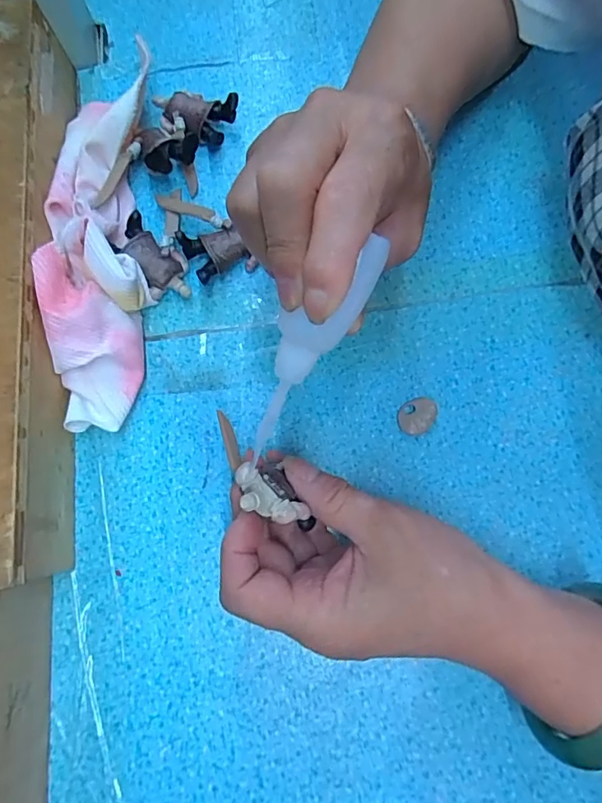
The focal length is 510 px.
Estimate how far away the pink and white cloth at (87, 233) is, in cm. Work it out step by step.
Endpoints: (138, 38), (73, 433)
Physical span ≈ 24.4 cm
Span in the image = √((138 - 73)² + (433 - 38)²) = 400 px
Distance = focal length × physical span / span in the image = 510 × 24.4 / 400 = 31.1 cm
